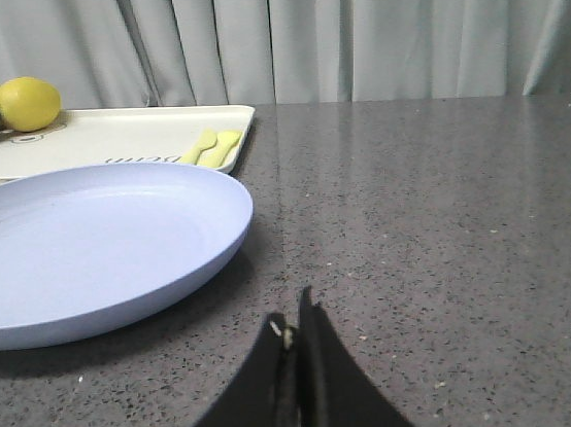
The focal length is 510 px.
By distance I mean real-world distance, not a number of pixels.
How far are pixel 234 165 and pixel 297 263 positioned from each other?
0.619 ft

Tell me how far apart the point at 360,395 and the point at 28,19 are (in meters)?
0.803

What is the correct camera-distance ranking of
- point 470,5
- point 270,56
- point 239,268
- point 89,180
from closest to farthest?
point 239,268, point 89,180, point 470,5, point 270,56

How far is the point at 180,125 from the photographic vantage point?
2.134 ft

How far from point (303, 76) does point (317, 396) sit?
69.6 cm

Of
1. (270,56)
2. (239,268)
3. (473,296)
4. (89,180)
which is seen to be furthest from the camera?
(270,56)

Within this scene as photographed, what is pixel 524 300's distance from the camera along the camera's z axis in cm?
27.6

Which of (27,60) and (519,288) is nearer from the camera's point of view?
(519,288)

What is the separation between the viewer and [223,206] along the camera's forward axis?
36.8cm

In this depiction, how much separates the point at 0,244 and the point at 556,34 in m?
0.687

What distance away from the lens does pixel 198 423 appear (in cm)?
7.3

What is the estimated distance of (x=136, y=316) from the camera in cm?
25.1

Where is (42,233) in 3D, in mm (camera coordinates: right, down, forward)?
(-182, 15, 384)

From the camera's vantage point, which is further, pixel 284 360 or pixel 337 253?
pixel 337 253

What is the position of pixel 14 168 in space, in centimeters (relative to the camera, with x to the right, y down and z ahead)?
(-27.8, -4.7, 52.7)

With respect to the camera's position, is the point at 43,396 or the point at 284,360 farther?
the point at 43,396

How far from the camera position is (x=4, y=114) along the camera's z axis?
0.607m

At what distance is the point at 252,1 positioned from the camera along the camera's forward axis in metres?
0.691

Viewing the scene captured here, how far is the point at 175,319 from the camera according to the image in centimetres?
27.8

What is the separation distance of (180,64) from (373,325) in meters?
0.587

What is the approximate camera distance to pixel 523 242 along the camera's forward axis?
13.13 inches

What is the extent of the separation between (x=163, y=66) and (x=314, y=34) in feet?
0.732

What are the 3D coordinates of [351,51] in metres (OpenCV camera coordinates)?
(0.094, -0.230, 0.722)
